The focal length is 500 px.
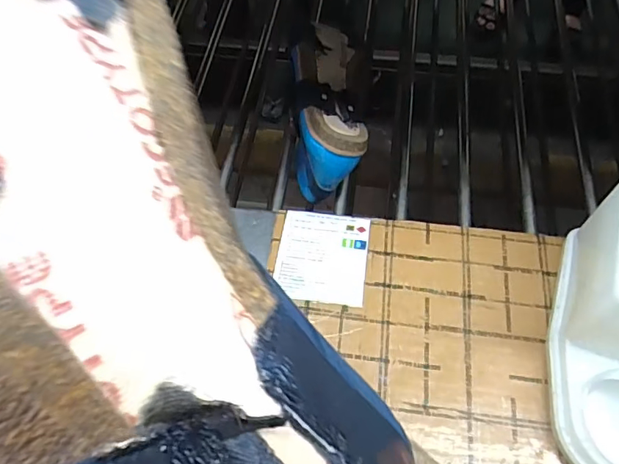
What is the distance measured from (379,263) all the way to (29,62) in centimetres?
36.0

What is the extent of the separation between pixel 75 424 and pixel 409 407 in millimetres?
325

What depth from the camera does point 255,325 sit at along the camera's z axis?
0.100 meters

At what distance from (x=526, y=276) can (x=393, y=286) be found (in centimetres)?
11.1

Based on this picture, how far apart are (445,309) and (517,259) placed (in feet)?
0.265

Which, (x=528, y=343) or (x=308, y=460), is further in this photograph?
(x=528, y=343)

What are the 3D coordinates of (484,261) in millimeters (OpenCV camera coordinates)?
(149, 25, 423)

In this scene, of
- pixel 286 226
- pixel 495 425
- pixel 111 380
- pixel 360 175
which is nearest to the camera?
pixel 111 380

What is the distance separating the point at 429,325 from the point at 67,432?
1.151 ft

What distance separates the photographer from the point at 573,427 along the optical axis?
331mm

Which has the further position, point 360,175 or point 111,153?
point 360,175

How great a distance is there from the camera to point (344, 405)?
0.343 feet

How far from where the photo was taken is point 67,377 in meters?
0.073

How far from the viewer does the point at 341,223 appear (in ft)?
1.458

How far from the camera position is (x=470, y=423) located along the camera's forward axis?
0.355 meters

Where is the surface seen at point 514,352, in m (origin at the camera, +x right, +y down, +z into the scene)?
(0.157, 0.092, 0.381)

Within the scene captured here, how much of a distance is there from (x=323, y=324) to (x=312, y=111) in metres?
0.212

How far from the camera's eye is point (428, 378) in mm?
373

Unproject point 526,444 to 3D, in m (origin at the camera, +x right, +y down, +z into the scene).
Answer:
(0.152, 0.149, 0.347)

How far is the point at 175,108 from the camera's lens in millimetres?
100

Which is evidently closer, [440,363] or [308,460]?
[308,460]

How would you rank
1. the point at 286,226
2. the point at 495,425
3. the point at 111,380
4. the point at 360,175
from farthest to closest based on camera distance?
1. the point at 360,175
2. the point at 286,226
3. the point at 495,425
4. the point at 111,380

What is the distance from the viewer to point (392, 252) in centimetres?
42.9
